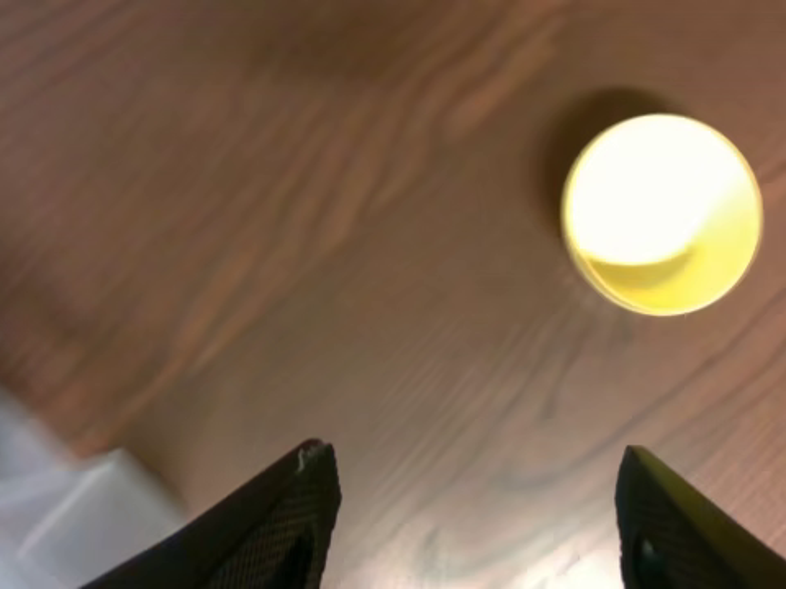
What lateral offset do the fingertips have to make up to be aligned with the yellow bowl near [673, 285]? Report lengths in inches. Right 5.2 inches
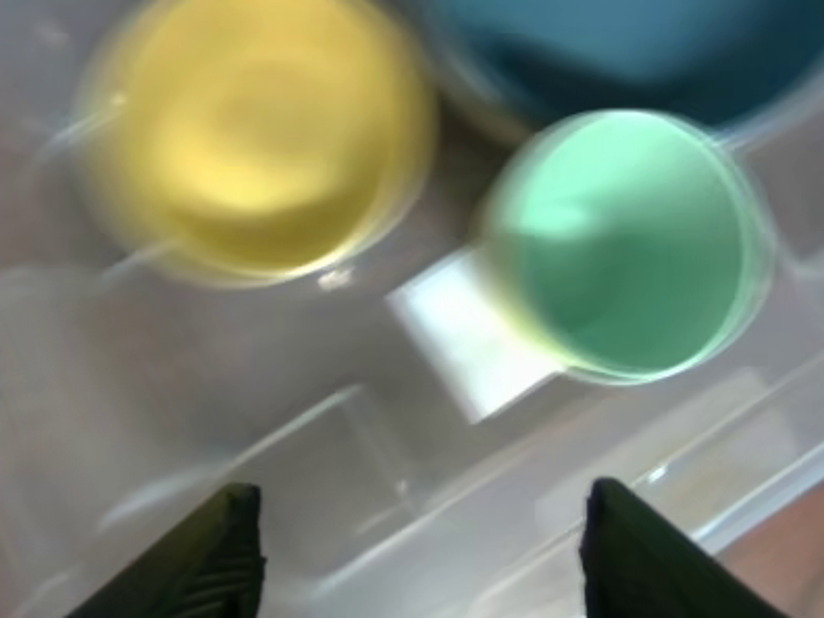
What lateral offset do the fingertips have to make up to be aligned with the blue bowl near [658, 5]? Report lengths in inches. Right 4.3 inches
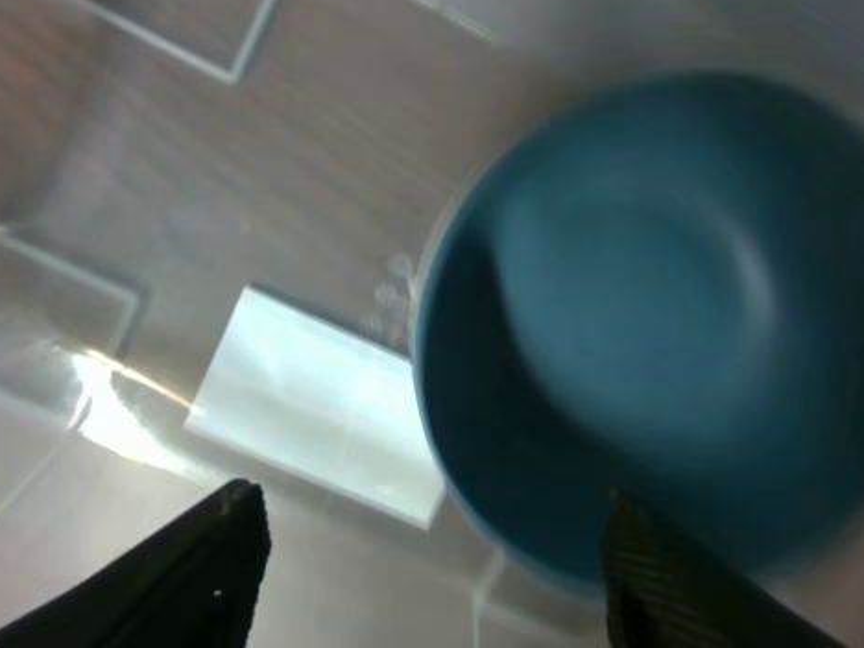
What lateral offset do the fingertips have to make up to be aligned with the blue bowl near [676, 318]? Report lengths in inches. Right 3.9 inches
